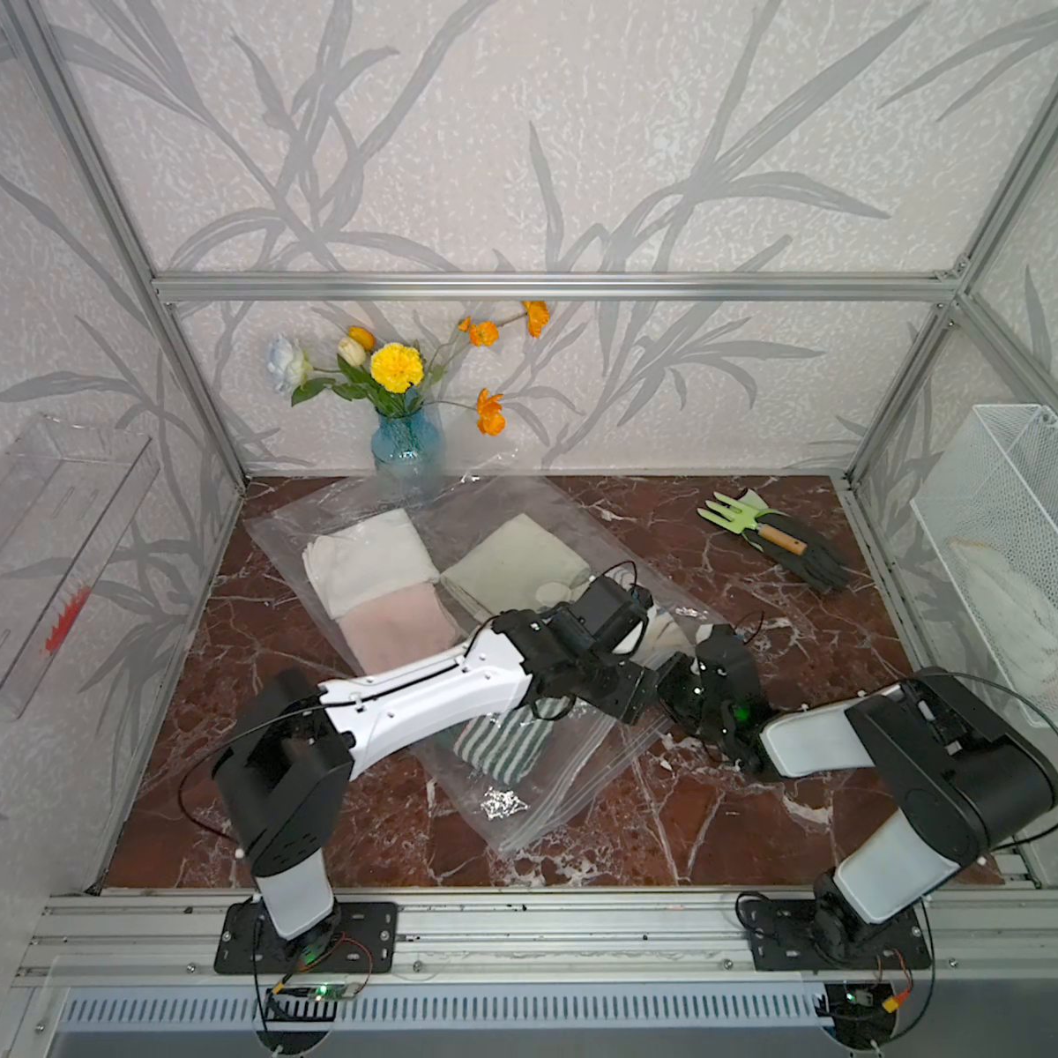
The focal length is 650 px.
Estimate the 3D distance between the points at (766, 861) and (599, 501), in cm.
62.6
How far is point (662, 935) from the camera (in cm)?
76.6
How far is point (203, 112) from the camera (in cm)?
80.3
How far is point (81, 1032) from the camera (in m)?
0.70
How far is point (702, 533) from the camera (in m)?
1.15
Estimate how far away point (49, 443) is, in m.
0.79
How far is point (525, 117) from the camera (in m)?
0.81
